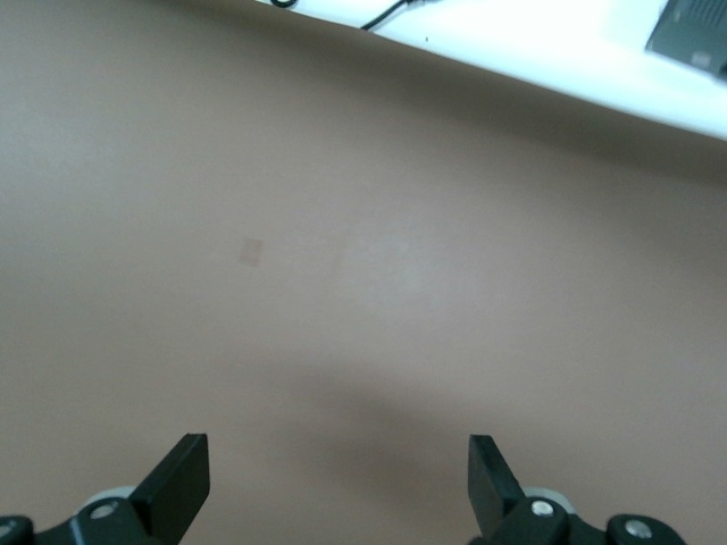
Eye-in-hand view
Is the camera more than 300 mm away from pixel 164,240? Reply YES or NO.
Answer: YES
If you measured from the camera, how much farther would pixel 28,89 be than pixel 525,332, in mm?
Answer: 86
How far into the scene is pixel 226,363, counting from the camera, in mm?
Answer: 478
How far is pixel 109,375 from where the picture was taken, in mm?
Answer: 491
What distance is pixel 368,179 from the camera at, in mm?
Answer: 480
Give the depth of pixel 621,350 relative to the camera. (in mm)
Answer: 437
